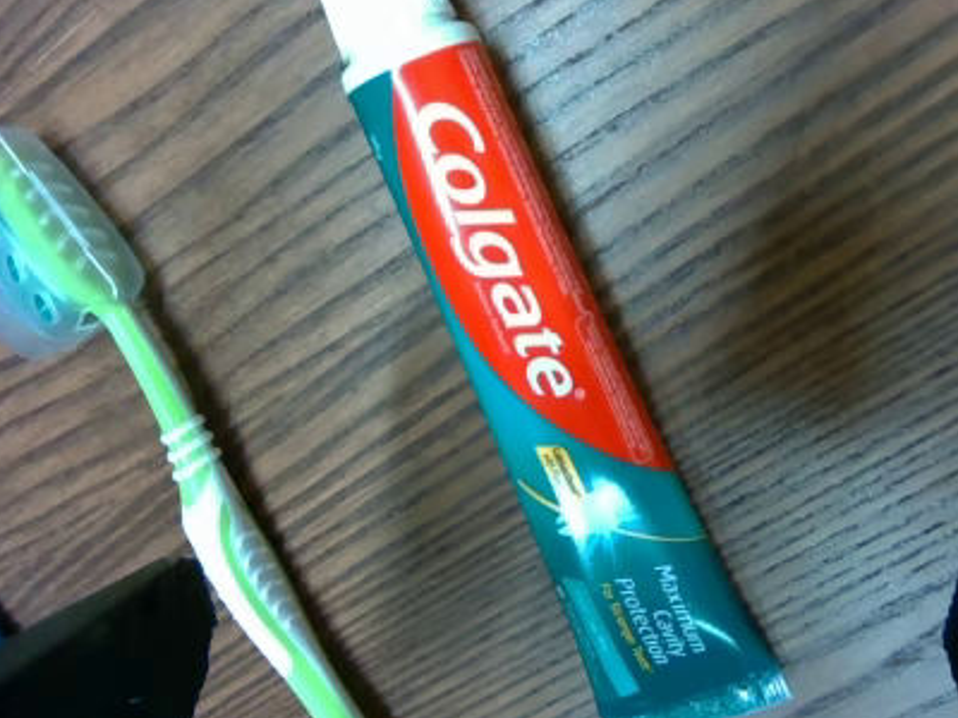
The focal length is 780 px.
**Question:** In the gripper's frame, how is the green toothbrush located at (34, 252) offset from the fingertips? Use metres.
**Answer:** left 0.089, up 0.028, forward 0.049

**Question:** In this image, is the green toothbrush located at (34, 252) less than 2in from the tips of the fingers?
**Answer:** no

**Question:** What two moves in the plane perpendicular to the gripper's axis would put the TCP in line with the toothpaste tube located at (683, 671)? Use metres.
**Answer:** right 0.020, down 0.040

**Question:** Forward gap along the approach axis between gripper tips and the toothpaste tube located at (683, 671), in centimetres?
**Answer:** 2.5

